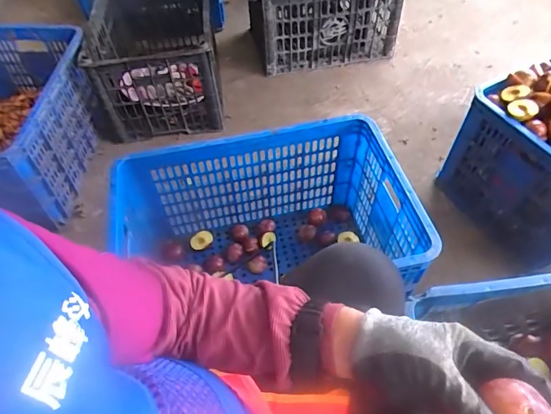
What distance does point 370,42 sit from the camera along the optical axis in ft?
4.71

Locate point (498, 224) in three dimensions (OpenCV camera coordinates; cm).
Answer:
(55.5, 4.3, 102.0)

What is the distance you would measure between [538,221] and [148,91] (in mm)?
1057

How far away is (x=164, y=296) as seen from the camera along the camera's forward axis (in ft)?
1.19

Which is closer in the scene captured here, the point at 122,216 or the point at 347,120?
the point at 122,216

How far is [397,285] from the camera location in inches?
20.97

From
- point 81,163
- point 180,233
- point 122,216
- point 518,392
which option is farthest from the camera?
point 81,163

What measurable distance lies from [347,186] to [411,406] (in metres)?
0.72

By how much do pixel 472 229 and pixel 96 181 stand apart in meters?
1.02

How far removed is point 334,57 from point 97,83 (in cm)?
80.9

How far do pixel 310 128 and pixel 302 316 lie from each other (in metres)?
0.56

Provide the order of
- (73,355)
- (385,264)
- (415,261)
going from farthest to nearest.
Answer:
1. (415,261)
2. (385,264)
3. (73,355)

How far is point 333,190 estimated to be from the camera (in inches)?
41.31

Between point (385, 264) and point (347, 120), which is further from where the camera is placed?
point (347, 120)

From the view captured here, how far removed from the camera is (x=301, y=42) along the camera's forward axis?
1394 mm

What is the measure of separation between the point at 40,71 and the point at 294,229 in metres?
0.83

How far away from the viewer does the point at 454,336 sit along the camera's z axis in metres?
0.33

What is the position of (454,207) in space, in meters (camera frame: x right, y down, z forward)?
(0.490, 0.002, 1.123)

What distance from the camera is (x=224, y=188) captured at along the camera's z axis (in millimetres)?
928

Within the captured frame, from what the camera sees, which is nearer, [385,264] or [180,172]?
[385,264]

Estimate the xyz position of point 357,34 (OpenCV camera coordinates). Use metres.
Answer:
(0.278, -0.588, 1.394)

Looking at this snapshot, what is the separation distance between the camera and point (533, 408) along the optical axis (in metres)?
0.28

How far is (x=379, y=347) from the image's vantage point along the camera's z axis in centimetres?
32.6
